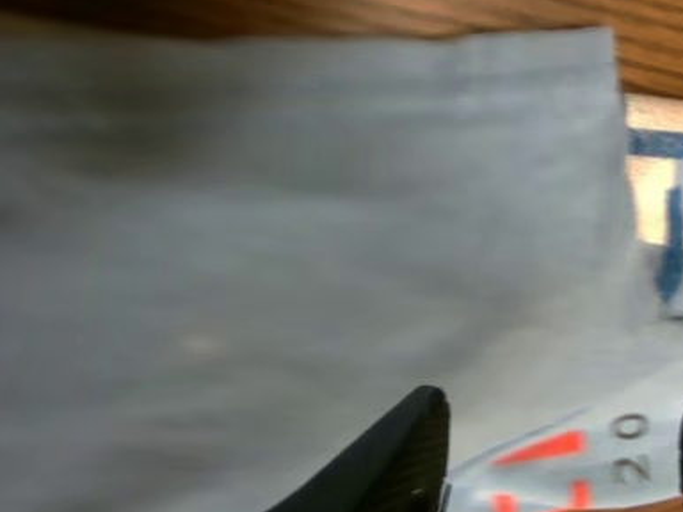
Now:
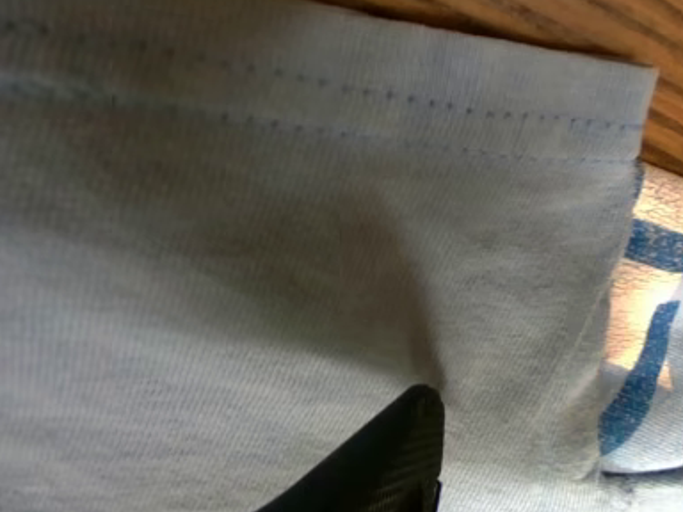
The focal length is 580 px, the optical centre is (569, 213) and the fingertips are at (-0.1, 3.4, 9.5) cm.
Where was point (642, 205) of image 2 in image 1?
[631, 117]
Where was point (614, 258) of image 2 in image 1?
[624, 158]
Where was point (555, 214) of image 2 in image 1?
[575, 136]
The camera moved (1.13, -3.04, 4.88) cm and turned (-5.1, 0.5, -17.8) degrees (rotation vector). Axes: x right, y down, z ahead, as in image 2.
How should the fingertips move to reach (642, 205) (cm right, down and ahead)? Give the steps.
Same point in image 1: (631, 117)
Lens distortion: small
With the camera's turn undone = (631, 117) rotated by (5.1, -0.5, 17.8) degrees = (662, 87)
Shift in y = 87 - 205 = -118 px
Pixels from centre = 87 - 213 = -126 px
Depth = (focal length * move down - pixels from centre * move ahead) / shift = (580 * (-3.04) - (-126) * 4.88) / (-118) = (-1763.2 - (-614.88)) / (-118) = -1148.32 / (-118) = 9.7 cm
Right of the camera = (x - centre x) * depth / focal length = (642 - 569) * 9.7 / 580 = 1.2 cm
Down from the camera = (y - centre y) * depth / focal length = (205 - 213) * 9.7 / 580 = -0.1 cm
Offset = (right, down, depth) - fingertips = (1.2, -0.1, 9.7) - (-0.1, 3.4, 9.5) = (1.3, -3.5, 0.2) cm
Would the fingertips close on that exact spot? no
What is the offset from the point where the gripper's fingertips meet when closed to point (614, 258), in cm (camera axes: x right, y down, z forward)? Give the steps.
Same point in image 1: (624, 158)
Lens distortion: small
With the camera's turn undone = (624, 158) rotated by (5.1, -0.5, 17.8) degrees = (642, 125)
Shift in y = 125 - 258 = -133 px
Pixels from centre = 125 - 213 = -88 px
Depth = (focal length * move down - pixels from centre * move ahead) / shift = (580 * (-3.04) - (-88) * 4.88) / (-133) = (-1763.2 - (-429.44)) / (-133) = -1333.76 / (-133) = 10.0 cm
Right of the camera = (x - centre x) * depth / focal length = (614 - 569) * 10.0 / 580 = 0.8 cm
Down from the camera = (y - centre y) * depth / focal length = (258 - 213) * 10.0 / 580 = 0.8 cm
Offset = (right, down, depth) - fingertips = (0.8, 0.8, 10.0) - (-0.1, 3.4, 9.5) = (0.9, -2.6, 0.5) cm
Would the fingertips close on that exact spot? no
